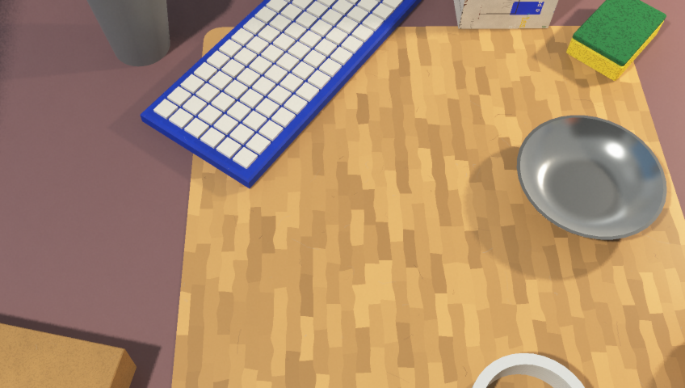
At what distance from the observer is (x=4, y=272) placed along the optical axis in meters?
0.608

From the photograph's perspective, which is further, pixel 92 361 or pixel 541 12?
pixel 541 12

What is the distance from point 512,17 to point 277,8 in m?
0.244

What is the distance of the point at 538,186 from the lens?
65.9 cm

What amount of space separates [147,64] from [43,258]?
0.736 ft

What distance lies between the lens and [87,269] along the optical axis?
611 mm

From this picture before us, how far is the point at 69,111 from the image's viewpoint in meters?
0.699

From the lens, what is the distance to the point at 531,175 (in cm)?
66.0

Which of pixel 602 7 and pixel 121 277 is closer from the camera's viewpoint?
pixel 121 277

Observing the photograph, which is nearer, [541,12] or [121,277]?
[121,277]

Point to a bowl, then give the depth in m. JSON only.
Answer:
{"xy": [591, 177], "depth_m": 0.669}

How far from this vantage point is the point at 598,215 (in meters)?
0.647

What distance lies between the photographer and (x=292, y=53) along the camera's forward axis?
72.3cm

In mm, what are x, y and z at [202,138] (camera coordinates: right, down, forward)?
(-128, -51, 664)

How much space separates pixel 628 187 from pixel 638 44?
0.525ft

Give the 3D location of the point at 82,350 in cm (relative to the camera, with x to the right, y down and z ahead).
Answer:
(-18.9, 11.4, 53.1)

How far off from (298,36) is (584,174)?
12.15 inches

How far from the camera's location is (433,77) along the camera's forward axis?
73.3 cm
